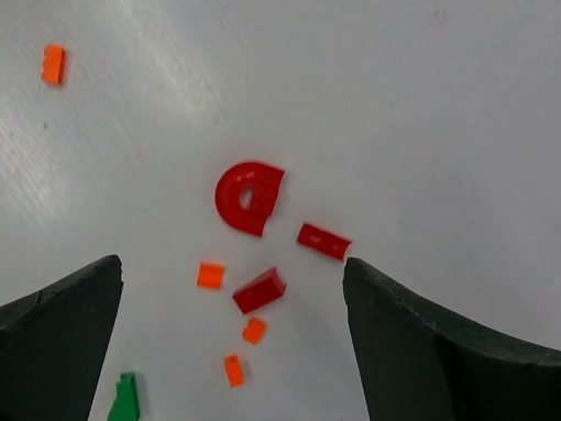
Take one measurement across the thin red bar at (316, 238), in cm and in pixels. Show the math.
Physical size ≈ 3.3 cm
Edge pixels: (300, 232), (346, 251)
Size in the image = √((346 - 300)² + (251 - 232)²) = 50 px
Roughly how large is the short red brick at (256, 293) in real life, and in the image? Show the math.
Physical size ≈ 3.4 cm
Edge pixels: (238, 306), (280, 279)
Size in the image = √((280 - 238)² + (306 - 279)²) = 50 px
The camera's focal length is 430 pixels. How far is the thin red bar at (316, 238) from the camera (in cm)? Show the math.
Distance = focal length × physical size / size in the image = 430 × 3.3 / 50 = 28.4 cm
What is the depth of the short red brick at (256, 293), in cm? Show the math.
Distance = focal length × physical size / size in the image = 430 × 3.4 / 50 = 29.2 cm
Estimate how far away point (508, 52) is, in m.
0.31
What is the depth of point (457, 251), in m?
0.31
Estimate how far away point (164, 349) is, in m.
0.30
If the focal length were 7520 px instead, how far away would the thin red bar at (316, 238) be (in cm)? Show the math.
Distance = focal length × physical size / size in the image = 7520 × 3.3 / 50 = 496.3 cm
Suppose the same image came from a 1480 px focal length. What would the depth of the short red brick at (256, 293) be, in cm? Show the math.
Distance = focal length × physical size / size in the image = 1480 × 3.4 / 50 = 100.6 cm
